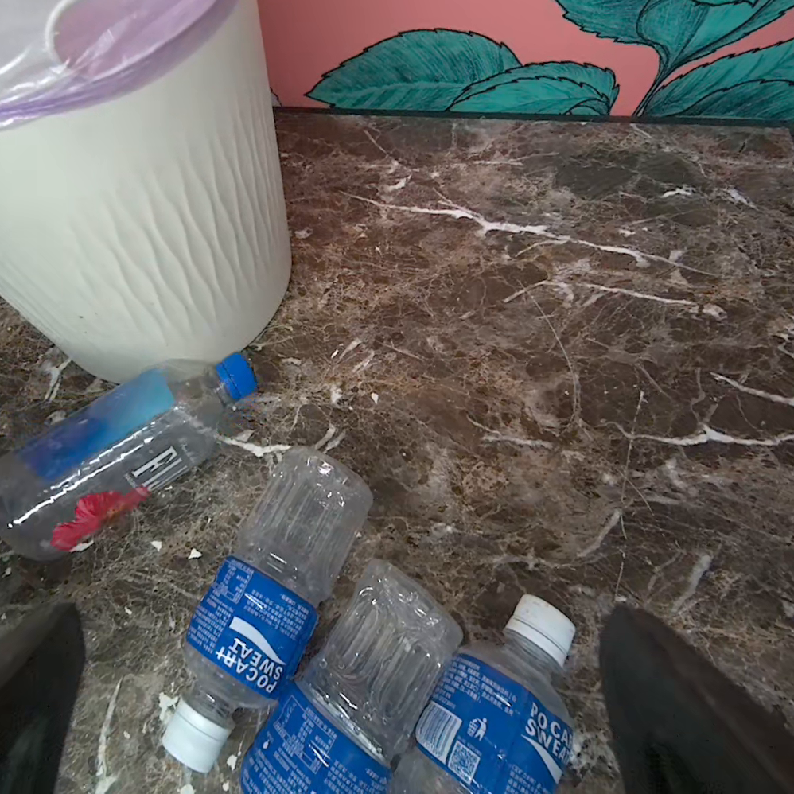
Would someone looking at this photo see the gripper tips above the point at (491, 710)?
yes
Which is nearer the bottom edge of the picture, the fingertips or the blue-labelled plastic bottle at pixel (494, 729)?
the blue-labelled plastic bottle at pixel (494, 729)
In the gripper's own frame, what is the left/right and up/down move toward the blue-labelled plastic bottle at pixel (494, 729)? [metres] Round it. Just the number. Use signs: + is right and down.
0.07, 0.18
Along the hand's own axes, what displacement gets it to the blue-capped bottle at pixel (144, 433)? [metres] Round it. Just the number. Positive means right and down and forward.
-0.12, 0.13, 0.22
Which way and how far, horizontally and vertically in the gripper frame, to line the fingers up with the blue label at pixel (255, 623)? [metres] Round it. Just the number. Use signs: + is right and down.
-0.04, 0.17
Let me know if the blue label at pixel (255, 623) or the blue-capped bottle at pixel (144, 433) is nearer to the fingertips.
blue label
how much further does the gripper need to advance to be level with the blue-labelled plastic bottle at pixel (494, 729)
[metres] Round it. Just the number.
0.08
